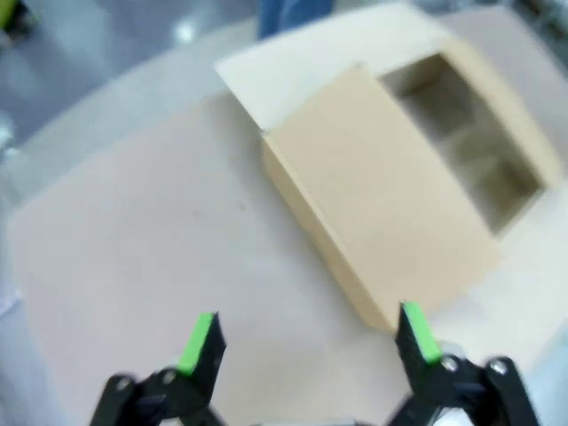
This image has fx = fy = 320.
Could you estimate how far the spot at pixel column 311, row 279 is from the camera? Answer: Approx. 39.4cm
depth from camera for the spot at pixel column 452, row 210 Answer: Approx. 26.4cm
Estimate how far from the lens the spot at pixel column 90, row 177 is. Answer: Approx. 41.0cm
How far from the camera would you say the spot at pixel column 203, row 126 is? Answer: Approx. 43.8cm
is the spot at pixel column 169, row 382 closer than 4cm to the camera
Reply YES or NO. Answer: NO
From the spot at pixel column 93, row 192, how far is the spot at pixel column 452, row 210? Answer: Approx. 45.5cm
